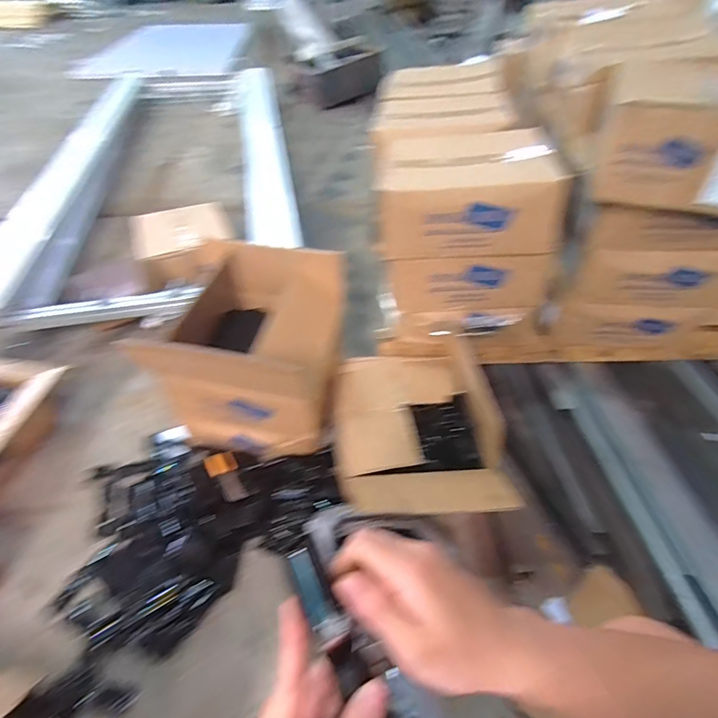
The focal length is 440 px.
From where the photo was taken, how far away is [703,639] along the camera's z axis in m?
0.69

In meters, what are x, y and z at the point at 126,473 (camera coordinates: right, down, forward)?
(-0.517, 0.256, 0.970)

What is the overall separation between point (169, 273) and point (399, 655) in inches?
46.74

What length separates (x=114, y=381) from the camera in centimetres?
118.9

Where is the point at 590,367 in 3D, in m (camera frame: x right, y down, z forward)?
(0.572, 0.021, 1.076)

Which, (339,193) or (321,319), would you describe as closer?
(321,319)

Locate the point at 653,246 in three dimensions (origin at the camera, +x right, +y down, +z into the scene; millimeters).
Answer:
(549, -210, 814)

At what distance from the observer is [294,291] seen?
904mm

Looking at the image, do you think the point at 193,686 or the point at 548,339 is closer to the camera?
the point at 193,686

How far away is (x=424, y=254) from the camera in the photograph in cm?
81.9

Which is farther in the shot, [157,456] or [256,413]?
[157,456]

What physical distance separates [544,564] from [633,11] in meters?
1.30

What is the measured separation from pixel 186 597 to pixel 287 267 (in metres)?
0.64

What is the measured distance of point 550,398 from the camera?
1022 mm

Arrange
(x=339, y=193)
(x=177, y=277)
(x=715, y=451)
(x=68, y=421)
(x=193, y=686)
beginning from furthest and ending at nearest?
(x=339, y=193), (x=177, y=277), (x=68, y=421), (x=715, y=451), (x=193, y=686)

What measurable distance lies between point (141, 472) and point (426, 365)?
69.3 cm

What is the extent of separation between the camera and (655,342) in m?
1.01

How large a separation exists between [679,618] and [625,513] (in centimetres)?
18.1

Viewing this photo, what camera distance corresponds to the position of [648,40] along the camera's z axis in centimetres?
106.9

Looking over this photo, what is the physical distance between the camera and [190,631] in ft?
2.46

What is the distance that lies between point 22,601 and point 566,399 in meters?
1.15

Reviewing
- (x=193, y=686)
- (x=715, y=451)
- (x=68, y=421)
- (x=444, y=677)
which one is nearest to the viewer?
(x=444, y=677)

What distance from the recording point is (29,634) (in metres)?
0.74
